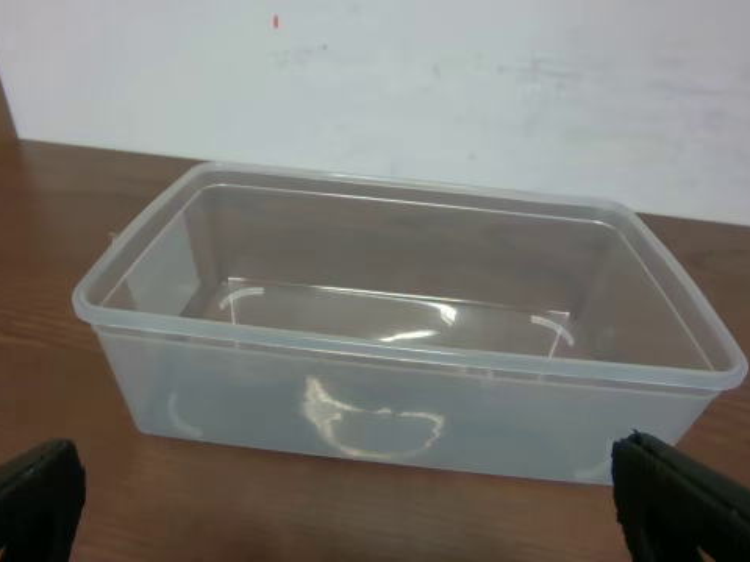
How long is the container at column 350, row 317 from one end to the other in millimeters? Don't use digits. Three hundred twelve millimetres
